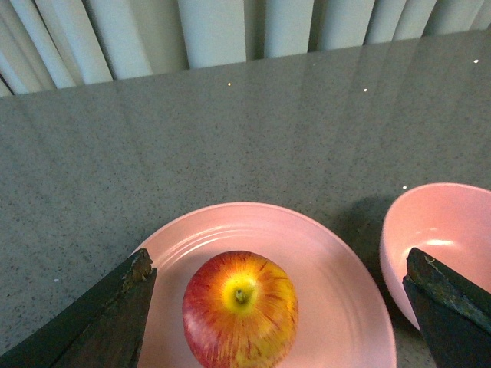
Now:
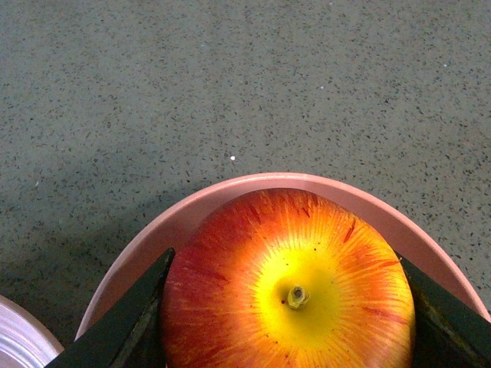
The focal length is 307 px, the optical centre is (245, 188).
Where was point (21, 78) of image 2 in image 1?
[274, 129]
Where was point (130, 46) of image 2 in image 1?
[332, 121]
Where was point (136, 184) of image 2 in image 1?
[349, 192]
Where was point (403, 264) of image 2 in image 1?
on the gripper
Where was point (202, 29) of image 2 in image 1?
[374, 117]
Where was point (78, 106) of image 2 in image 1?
[309, 148]
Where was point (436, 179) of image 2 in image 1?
out of view
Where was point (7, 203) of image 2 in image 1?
[281, 189]
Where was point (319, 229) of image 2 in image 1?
moved
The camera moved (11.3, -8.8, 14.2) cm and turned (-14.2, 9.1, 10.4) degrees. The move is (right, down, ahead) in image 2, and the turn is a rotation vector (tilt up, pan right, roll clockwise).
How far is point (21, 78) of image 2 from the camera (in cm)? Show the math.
Match in image 1: (274, 129)
Lens distortion: small
Without the rotation = (274, 129) rotated by (14.2, -9.1, -10.4) degrees = (206, 44)
Parallax in x = 206 - 21 = 185 px
Pixels from centre = 206 - 245 = -39 px
Depth = (focal length * move right - pixels from centre * move ahead) / parallax = (307 * 11.3 - (-39) * 14.2) / 185 = (3469.1 - (-553.8)) / 185 = 4022.9 / 185 = 21.7 cm
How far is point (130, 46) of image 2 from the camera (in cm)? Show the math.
Match in image 1: (332, 121)
Lens distortion: small
Without the rotation = (332, 121) rotated by (14.2, -9.1, -10.4) degrees = (266, 27)
Parallax in x = 266 - 130 = 136 px
Pixels from centre = 266 - 245 = 21 px
Depth = (focal length * move right - pixels from centre * move ahead) / parallax = (307 * 11.3 - 21 * 14.2) / 136 = (3469.1 - 298.2) / 136 = 3170.9 / 136 = 23.3 cm
